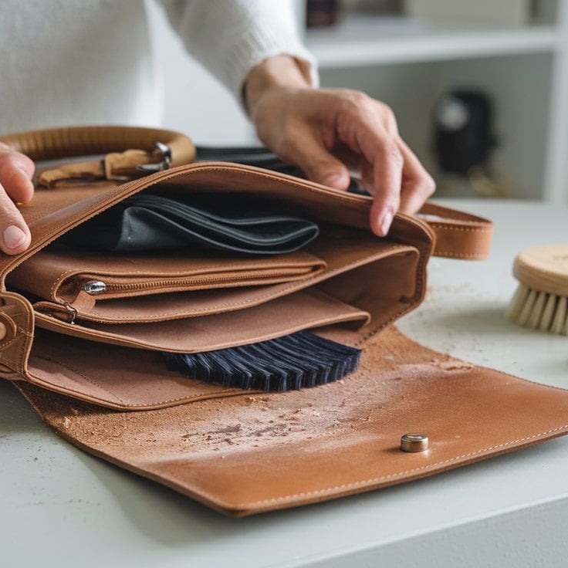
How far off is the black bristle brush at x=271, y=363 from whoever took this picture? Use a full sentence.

As far as I can tell, the black bristle brush at x=271, y=363 is 976 mm from the camera.

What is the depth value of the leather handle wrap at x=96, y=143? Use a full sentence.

As far as I can tell, the leather handle wrap at x=96, y=143 is 1172 mm from the camera.

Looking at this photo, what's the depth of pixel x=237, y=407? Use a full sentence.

Relative to the camera, pixel x=237, y=407 sits at a depth of 946 mm.

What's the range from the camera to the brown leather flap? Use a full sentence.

The brown leather flap lies at roughly 908 mm from the camera.

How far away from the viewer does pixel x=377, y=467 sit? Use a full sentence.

In camera coordinates, pixel x=377, y=467 has a depth of 849 mm.

